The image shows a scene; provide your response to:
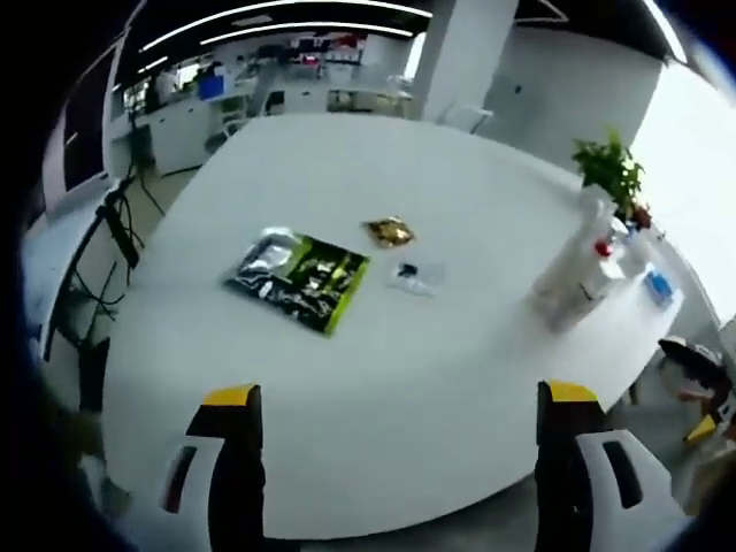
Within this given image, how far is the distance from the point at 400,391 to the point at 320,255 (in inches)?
7.35

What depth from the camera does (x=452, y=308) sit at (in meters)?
0.285

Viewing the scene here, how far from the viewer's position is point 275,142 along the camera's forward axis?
0.539m

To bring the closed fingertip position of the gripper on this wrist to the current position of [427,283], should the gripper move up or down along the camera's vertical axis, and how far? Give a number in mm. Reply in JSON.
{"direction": "up", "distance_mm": 49}

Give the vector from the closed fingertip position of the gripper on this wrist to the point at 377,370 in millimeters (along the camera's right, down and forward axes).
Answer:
(-11, 33, 96)

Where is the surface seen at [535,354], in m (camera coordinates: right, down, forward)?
(0.182, 0.091, 0.260)

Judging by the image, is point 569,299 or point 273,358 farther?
point 569,299

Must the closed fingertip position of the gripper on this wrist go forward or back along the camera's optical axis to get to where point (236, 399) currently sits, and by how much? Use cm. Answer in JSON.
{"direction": "back", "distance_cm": 4.6}

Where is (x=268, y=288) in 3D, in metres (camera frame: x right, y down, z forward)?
(-0.140, 0.006, 0.251)

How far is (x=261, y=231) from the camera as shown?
0.307 meters

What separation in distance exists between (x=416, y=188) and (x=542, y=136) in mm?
2779

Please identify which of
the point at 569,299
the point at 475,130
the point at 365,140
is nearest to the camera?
the point at 569,299

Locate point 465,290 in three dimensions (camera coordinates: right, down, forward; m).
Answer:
(0.096, 0.010, 0.308)

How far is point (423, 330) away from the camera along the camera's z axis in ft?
0.846

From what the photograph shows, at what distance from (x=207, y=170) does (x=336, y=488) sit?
638mm

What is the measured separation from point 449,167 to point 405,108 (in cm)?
262.4

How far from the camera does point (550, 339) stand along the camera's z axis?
10.99 inches

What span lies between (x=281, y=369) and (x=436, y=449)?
0.160 m

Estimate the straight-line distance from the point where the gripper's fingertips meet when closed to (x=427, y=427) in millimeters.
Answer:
110

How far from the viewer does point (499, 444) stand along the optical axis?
0.605 feet

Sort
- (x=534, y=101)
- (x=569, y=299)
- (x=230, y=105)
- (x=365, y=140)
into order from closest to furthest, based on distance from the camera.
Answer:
(x=569, y=299)
(x=365, y=140)
(x=230, y=105)
(x=534, y=101)

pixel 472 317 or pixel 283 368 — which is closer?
pixel 283 368

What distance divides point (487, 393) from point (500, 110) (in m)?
3.461

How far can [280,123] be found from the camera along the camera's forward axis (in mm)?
669

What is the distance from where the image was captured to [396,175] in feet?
1.595

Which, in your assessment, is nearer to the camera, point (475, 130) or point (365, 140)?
point (365, 140)

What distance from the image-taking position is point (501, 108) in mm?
2329
